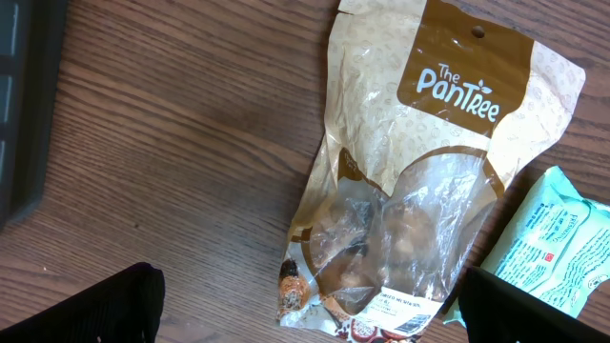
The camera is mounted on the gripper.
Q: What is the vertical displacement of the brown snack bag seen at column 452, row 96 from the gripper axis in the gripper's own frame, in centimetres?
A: Up: 3.7 centimeters
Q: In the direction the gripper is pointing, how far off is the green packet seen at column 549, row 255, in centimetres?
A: Roughly 7.8 centimeters
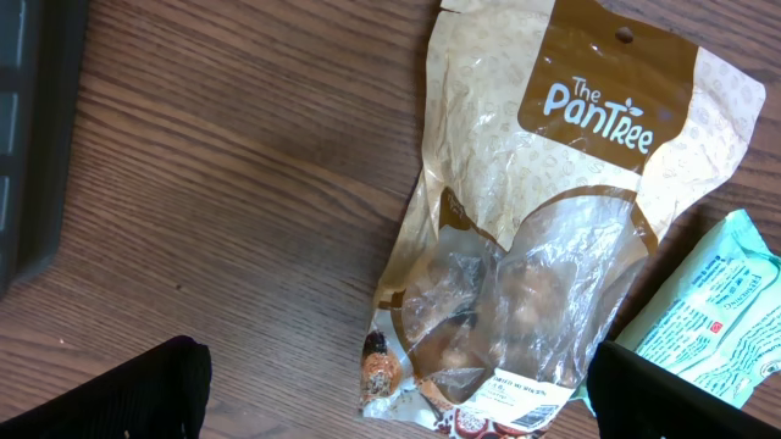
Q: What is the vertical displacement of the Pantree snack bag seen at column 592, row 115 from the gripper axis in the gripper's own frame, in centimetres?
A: Up: 4.1 centimeters
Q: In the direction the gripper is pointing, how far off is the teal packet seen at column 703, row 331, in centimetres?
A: Roughly 7.4 centimeters
